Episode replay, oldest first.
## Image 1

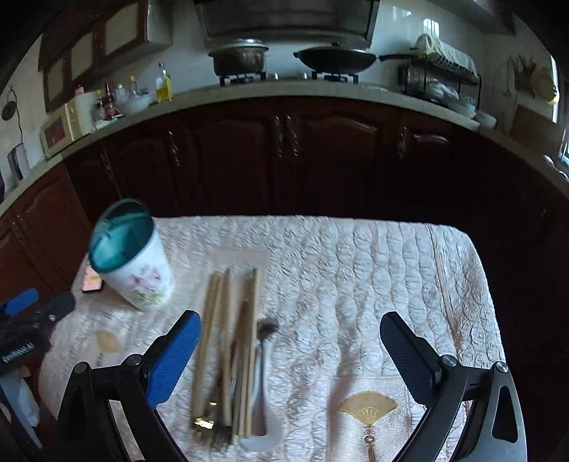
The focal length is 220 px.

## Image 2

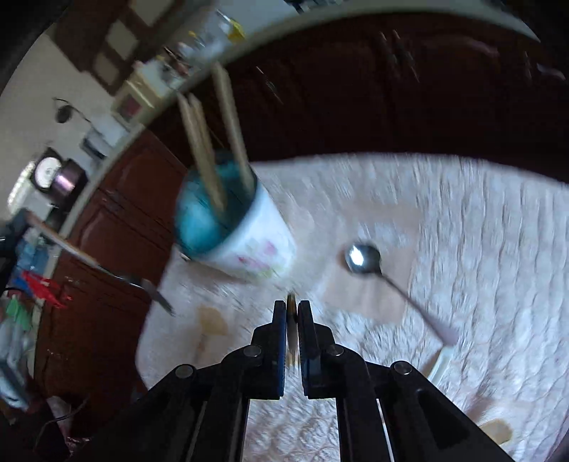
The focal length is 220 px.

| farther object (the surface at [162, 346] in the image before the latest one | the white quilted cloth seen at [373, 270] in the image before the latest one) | The white quilted cloth seen at [373, 270] in the image before the latest one |
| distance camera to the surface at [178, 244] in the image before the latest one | 14.3 inches |
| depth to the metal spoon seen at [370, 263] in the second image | 9.0 inches |
